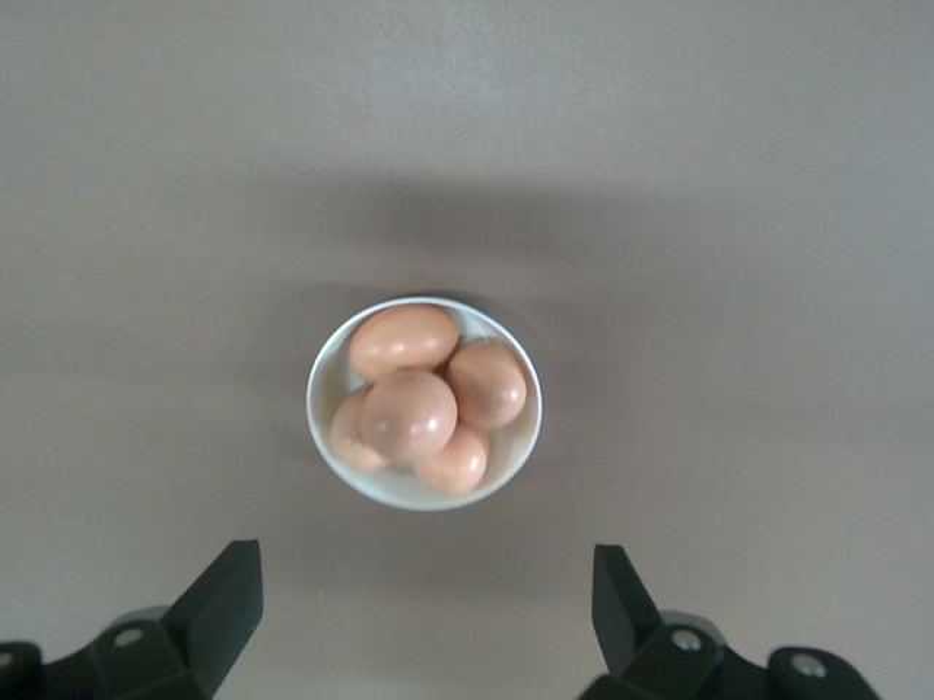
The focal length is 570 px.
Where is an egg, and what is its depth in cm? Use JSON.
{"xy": [413, 336], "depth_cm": 28.2}
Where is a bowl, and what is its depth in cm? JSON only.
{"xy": [394, 487], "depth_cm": 31.1}
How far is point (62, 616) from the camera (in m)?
0.39
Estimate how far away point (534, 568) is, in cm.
38.0
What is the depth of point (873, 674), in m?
0.41
